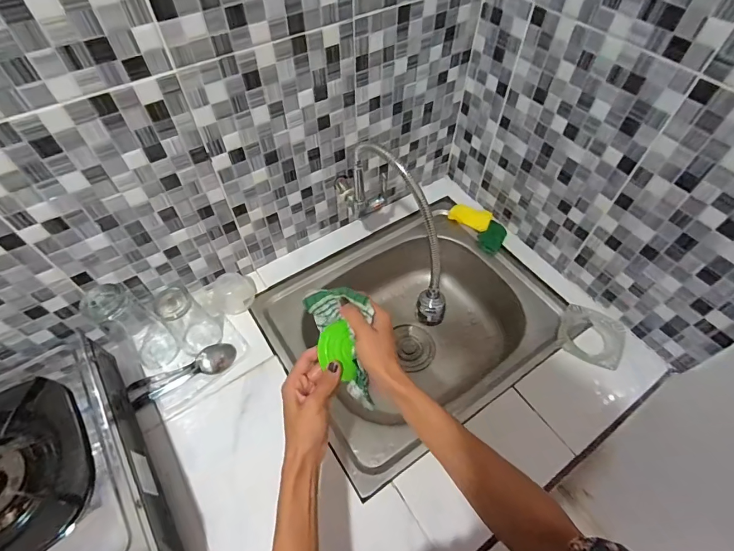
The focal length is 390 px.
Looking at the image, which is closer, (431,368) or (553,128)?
(553,128)

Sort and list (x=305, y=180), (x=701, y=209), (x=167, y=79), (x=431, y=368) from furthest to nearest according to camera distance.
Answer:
(x=431, y=368) > (x=305, y=180) > (x=701, y=209) > (x=167, y=79)

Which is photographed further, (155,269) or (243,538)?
(155,269)

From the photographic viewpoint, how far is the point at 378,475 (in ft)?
1.858

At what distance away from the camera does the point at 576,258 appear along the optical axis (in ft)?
2.354

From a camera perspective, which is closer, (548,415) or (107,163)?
(107,163)

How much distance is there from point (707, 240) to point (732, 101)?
0.583 feet

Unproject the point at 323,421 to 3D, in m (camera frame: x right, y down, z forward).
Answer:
(-0.046, 0.156, 0.412)

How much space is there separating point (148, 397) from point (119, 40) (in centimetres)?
50.3

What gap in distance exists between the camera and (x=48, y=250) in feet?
1.695

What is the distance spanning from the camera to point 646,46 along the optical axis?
1.551 ft

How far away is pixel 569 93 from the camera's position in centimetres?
58.4

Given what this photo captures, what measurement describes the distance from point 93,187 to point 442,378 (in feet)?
2.249

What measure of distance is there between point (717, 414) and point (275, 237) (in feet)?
2.777

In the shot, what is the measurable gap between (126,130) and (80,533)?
0.482m

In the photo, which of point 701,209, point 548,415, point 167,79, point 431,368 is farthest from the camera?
point 431,368

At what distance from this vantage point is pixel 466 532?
51.1 centimetres

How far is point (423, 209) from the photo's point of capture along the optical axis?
0.542 meters

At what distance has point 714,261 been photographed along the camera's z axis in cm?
52.4

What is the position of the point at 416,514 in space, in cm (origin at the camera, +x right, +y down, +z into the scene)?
(6.9, 33.0, 53.5)

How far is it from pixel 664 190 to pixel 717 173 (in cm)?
6.4

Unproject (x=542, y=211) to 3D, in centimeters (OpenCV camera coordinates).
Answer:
(33.2, -12.1, 73.3)

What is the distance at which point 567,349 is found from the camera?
2.170ft
